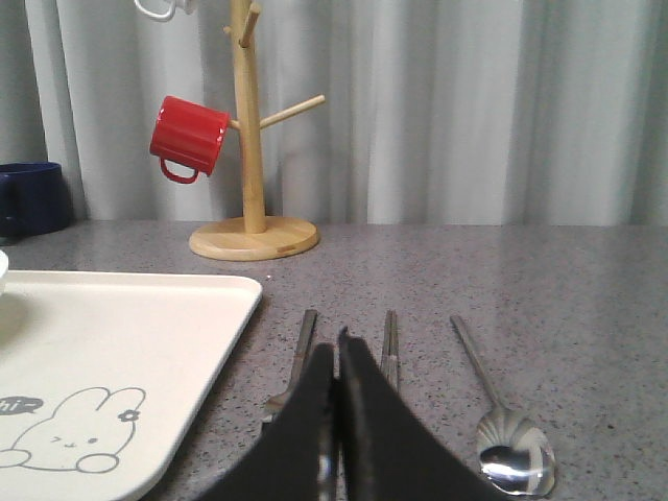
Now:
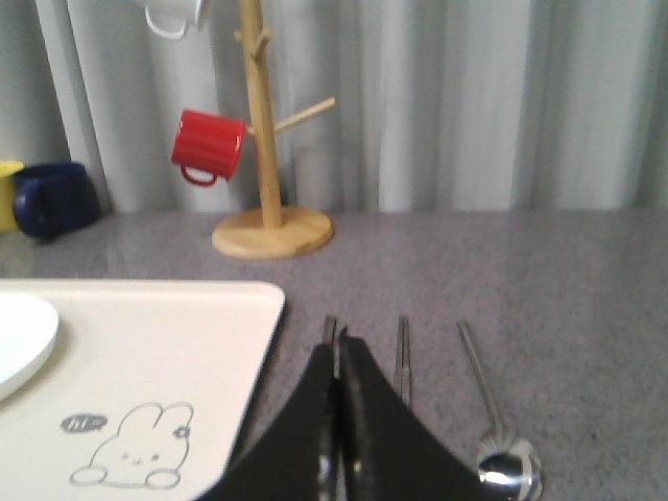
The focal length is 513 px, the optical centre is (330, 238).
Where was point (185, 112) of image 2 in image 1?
[166, 98]
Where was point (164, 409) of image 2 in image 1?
[111, 393]
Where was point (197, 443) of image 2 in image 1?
[145, 426]
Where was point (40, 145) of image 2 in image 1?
[15, 148]
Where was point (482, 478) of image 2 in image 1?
[485, 469]
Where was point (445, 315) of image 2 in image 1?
[436, 311]
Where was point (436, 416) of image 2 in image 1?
[427, 405]
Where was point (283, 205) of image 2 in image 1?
[267, 214]
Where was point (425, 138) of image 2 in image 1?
[415, 147]
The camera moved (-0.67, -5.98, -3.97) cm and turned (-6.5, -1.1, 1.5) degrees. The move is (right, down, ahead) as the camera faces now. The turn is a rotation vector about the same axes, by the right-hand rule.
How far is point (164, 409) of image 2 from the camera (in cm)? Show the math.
In image 1: (111, 393)
Lens distortion: small
With the camera's turn undone = (111, 393) rotated by (6.5, 1.1, -1.5) degrees = (132, 336)
Shift in y = 336 − 409 = -73 px
Pixels from centre = 336 − 238 = 98 px
Depth = (focal length × move down − pixels from centre × move ahead) ÷ shift = (513 × (-5.98) − 98 × (-3.97)) ÷ (-73) = (-3067.74 − (-389.06)) ÷ (-73) = -2678.68 ÷ (-73) = 36.7 cm
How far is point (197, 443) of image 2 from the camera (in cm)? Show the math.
In image 1: (145, 426)
Lens distortion: small
With the camera's turn undone = (145, 426) rotated by (6.5, 1.1, -1.5) degrees = (166, 366)
Shift in y = 366 − 443 = -77 px
Pixels from centre = 366 − 238 = 128 px
Depth = (focal length × move down − pixels from centre × move ahead) ÷ shift = (513 × (-5.98) − 128 × (-3.97)) ÷ (-77) = (-3067.74 − (-508.16)) ÷ (-77) = -2559.58 ÷ (-77) = 33.2 cm
